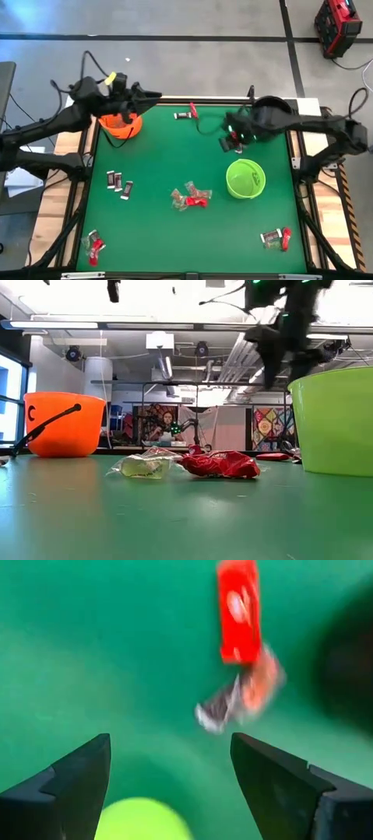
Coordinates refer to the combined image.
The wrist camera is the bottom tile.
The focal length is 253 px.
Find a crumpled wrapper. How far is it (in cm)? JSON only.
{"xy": [240, 696], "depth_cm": 23.6}
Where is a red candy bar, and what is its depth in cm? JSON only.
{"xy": [238, 610], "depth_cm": 22.1}
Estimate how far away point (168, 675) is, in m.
0.241
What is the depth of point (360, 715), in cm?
22.9
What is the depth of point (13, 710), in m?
0.253
